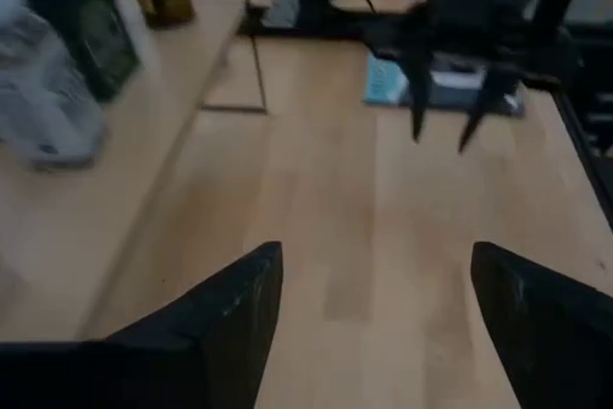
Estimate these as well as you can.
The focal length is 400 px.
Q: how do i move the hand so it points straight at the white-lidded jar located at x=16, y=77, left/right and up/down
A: 0.180 m left and 0.042 m up
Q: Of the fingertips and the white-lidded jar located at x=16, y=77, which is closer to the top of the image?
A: the white-lidded jar located at x=16, y=77
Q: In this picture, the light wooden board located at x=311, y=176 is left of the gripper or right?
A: left
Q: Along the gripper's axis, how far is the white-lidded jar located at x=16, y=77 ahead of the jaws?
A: around 0.113 m
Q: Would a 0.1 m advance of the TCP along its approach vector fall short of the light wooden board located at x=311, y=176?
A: yes
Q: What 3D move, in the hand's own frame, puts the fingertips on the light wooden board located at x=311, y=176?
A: 0.048 m left, 0.081 m down and 0.334 m forward
